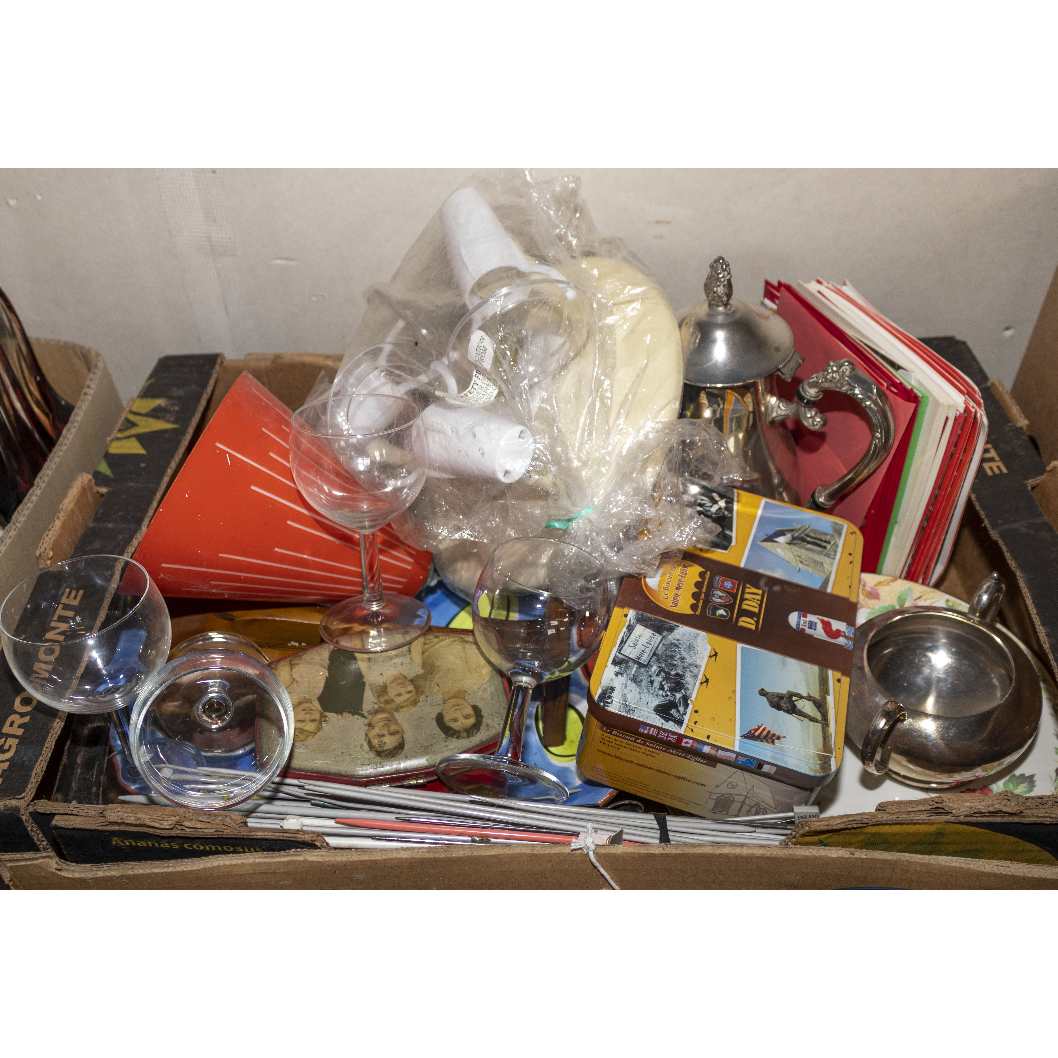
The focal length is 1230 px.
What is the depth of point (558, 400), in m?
0.763
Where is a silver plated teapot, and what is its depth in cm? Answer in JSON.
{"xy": [753, 401], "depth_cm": 82.1}
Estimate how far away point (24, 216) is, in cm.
95.1
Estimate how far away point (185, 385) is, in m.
0.918
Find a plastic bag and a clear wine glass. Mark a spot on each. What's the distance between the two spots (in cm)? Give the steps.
Plastic bag: at (535, 382), depth: about 75.8 cm
Clear wine glass: at (530, 651), depth: about 72.2 cm
Difference in the image plane: about 16.2 cm
Depth difference = 75.8 - 72.2 = 3.6 cm
Distance = sqrt(difference in the image plane^2 + depth difference^2) = sqrt(16.2^2 + 3.6^2) = 16.6 cm
